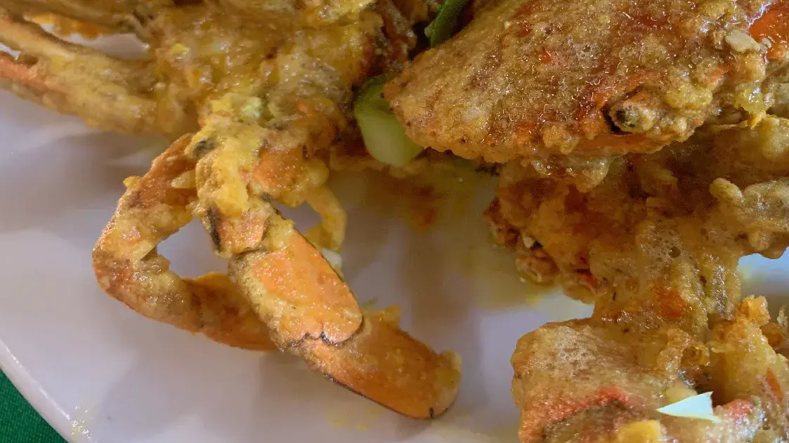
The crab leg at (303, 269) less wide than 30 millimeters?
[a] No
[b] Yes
b
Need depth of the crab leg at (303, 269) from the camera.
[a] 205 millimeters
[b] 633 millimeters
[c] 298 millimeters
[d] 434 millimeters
a
